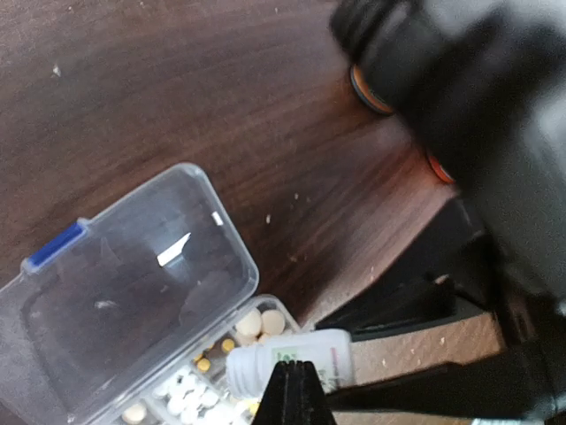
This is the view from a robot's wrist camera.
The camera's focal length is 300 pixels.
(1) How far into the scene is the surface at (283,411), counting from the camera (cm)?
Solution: Looks like 6.5 cm.
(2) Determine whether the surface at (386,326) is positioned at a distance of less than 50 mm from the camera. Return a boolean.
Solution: False
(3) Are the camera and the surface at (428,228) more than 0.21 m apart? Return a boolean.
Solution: False
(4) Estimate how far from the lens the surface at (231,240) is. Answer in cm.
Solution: The surface at (231,240) sits about 14.7 cm away.
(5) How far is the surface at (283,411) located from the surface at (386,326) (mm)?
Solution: Straight line: 69 mm.
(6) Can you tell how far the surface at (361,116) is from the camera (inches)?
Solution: 8.0 in.
